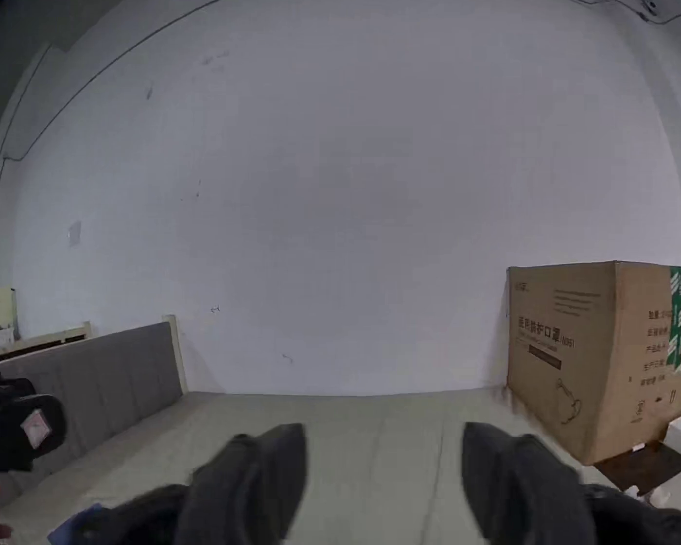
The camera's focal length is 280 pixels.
Please compare point (446, 419) and point (246, 413) and say which is nearer to the camera. Reply in plain English.
Point (446, 419) is nearer the lens.

Compute the norm of the vector from point (480, 287) to point (446, 419). Report lengths in m. Reply in plain English.
approx 0.534 meters

Distance of point (477, 181) from the lens, in m? Reply in plain English.
Close to 1.000 meters.

